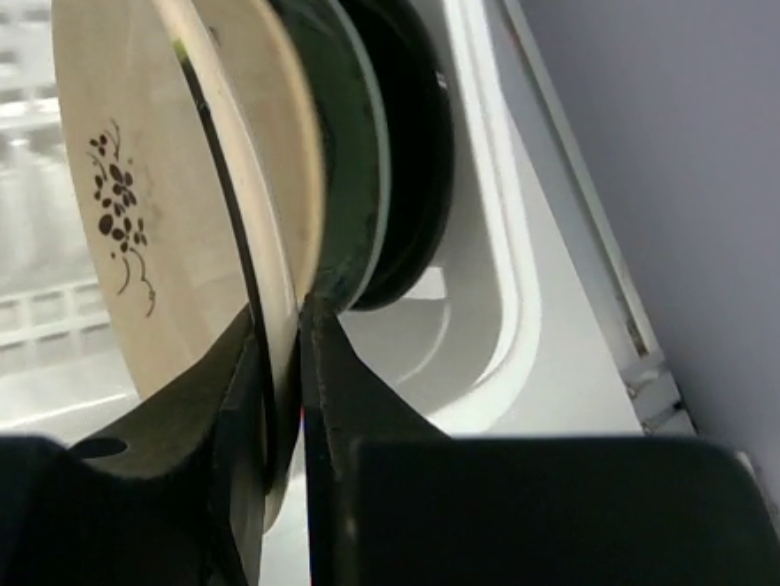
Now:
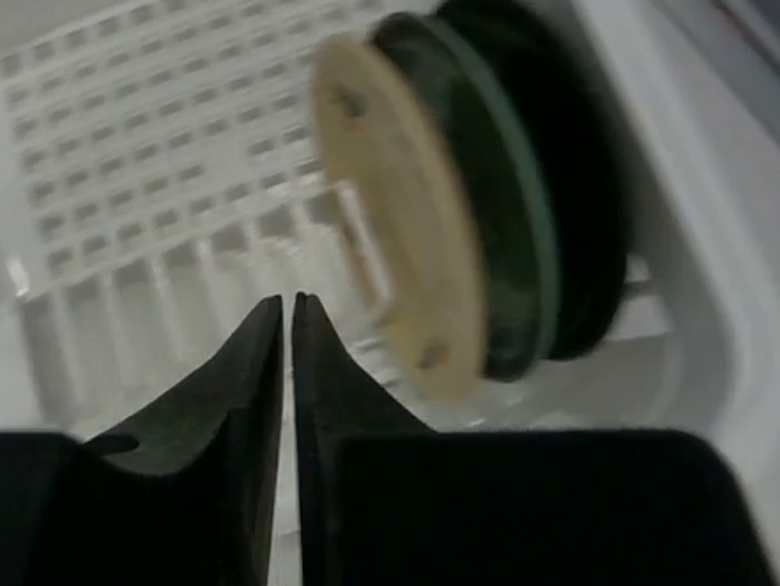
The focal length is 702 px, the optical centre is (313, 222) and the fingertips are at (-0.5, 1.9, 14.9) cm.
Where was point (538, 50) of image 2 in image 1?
[402, 36]
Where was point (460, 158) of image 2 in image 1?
[320, 114]
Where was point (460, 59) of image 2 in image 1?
[342, 24]
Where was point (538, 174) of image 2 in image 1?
[387, 145]
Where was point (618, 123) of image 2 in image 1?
[454, 117]
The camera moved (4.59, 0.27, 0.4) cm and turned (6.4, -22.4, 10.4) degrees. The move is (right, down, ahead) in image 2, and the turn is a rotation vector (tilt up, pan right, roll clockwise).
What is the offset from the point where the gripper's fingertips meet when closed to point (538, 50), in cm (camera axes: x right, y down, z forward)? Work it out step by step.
Same point in image 1: (402, 36)
Lens distortion: small
With the camera's turn undone = (402, 36) rotated by (-6.4, 22.4, -10.4) degrees = (670, 59)
Disparity in x = 670 − 538 = 132 px
Pixels from centre = 670 − 313 = 357 px
Depth = (focal length × move right − pixels from centre × move ahead) ÷ disparity = (702 × 4.59 − 357 × 0.4) ÷ 132 = (3222.18 − 142.8) ÷ 132 = 3079.38 ÷ 132 = 23.3 cm
Right of the camera = (x − centre x) × depth ÷ focal length = (538 − 313) × 23.3 ÷ 702 = 7.5 cm
Down from the camera = (y − centre y) × depth ÷ focal length = (50 − 222) × 23.3 ÷ 702 = -5.7 cm
Offset = (right, down, depth) − fingertips = (7.5, -5.7, 23.3) − (-0.5, 1.9, 14.9) = (8.0, -7.6, 8.4) cm
Is that point where the fingertips would close? no
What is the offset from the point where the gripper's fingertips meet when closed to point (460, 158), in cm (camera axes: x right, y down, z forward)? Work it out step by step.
Same point in image 1: (320, 114)
Lens distortion: small
With the camera's turn undone = (320, 114) rotated by (-6.4, 22.4, -10.4) degrees = (593, 163)
Disparity in x = 593 − 460 = 133 px
Pixels from centre = 593 − 313 = 280 px
Depth = (focal length × move right − pixels from centre × move ahead) ÷ disparity = (702 × 4.59 − 280 × 0.4) ÷ 133 = (3222.18 − 112) ÷ 133 = 3110.18 ÷ 133 = 23.4 cm
Right of the camera = (x − centre x) × depth ÷ focal length = (460 − 313) × 23.4 ÷ 702 = 4.9 cm
Down from the camera = (y − centre y) × depth ÷ focal length = (158 − 222) × 23.4 ÷ 702 = -2.1 cm
Offset = (right, down, depth) − fingertips = (4.9, -2.1, 23.4) − (-0.5, 1.9, 14.9) = (5.4, -4.0, 8.5) cm
Is that point where the fingertips would close? no
